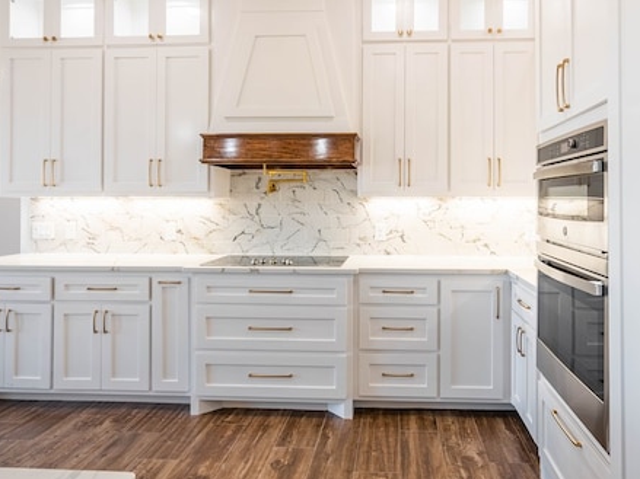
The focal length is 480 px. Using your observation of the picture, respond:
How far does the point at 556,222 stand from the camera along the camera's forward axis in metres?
1.83

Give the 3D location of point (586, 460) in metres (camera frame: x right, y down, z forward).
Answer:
(0.92, 0.76, 1.59)

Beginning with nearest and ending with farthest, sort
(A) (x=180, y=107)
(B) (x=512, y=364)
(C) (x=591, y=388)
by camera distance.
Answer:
(C) (x=591, y=388), (B) (x=512, y=364), (A) (x=180, y=107)

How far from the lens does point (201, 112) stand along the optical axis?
129 inches

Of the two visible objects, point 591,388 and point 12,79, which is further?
point 12,79

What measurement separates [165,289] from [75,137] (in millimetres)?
1274

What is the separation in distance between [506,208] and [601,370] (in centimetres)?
199

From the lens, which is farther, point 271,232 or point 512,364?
point 271,232

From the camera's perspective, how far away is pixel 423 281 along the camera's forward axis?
114 inches

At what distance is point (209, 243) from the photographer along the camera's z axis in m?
3.62

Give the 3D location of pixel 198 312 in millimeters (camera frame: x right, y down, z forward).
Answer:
(-717, 435, 3007)

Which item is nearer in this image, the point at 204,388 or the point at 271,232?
the point at 204,388

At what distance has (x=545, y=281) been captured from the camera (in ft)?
6.55

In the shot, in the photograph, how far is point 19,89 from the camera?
3.48 m

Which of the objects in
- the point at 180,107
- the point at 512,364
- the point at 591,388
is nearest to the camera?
the point at 591,388

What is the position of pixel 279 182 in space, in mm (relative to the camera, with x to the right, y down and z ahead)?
(-288, -422, 3537)

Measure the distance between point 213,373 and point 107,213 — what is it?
1547 millimetres

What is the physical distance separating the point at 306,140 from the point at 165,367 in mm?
1671

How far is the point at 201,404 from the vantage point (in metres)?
3.06

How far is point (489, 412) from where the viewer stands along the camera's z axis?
2917mm

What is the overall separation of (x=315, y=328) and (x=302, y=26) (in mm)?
1909

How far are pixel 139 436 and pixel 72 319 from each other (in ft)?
2.98

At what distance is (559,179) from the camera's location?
1.76 meters
